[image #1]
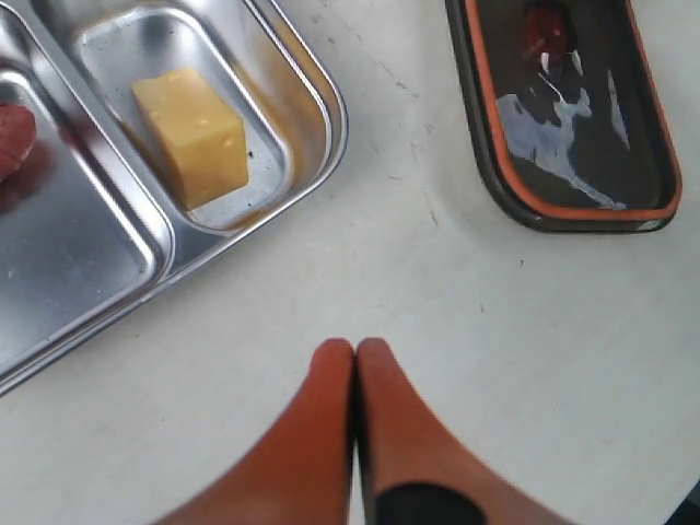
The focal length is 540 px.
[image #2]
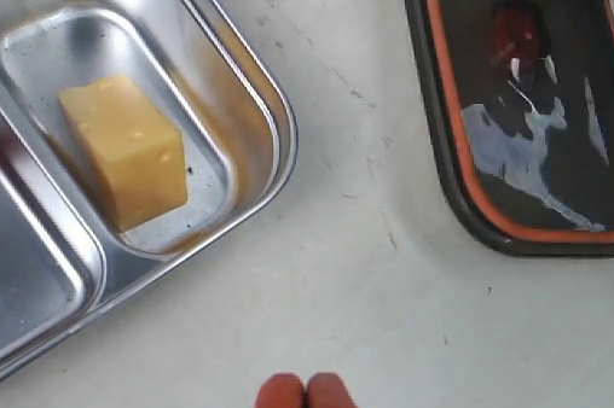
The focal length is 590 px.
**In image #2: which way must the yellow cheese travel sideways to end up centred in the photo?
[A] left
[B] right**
B

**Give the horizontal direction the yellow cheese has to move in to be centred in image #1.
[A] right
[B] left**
A

